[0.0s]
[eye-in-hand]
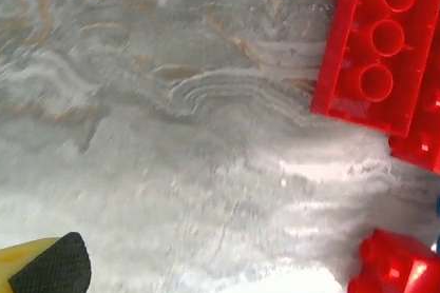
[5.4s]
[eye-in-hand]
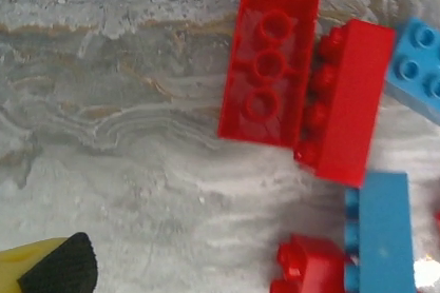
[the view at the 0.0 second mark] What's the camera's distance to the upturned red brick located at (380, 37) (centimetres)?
Around 14.7 centimetres.

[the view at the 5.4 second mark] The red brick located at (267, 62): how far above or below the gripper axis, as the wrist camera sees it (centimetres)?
Just 1.5 centimetres up.

